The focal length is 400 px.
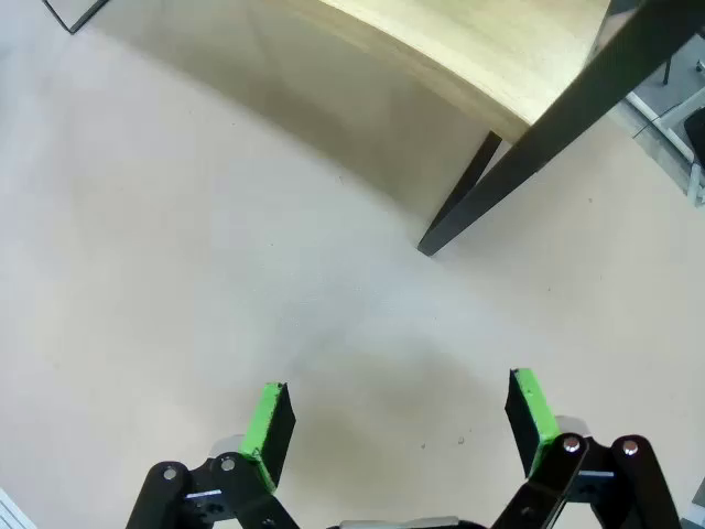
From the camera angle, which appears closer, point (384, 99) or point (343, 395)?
point (343, 395)

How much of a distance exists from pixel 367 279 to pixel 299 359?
0.06 m

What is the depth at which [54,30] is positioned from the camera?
25.8 cm

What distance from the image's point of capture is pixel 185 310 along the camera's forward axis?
0.23 m

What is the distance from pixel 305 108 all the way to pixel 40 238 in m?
0.21

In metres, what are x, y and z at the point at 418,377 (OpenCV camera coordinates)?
(0.042, 0.059, 0.227)

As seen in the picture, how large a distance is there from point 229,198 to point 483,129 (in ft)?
0.57

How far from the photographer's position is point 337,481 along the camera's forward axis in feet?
0.71

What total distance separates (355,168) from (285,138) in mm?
49

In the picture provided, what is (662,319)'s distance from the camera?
23.1cm

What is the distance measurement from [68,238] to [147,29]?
18.0 centimetres

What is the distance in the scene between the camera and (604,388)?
0.23m

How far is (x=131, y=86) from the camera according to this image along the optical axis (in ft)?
0.82

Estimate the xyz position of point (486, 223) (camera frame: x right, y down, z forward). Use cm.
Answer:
(8.9, -3.3, 24.1)

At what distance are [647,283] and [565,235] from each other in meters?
0.08

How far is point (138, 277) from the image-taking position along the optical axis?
0.23 meters

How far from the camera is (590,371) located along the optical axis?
228mm

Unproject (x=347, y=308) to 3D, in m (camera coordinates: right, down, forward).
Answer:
(0.001, 0.018, 0.232)

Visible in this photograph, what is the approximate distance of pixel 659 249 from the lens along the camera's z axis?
9.51 inches

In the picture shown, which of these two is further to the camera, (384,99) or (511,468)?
(384,99)
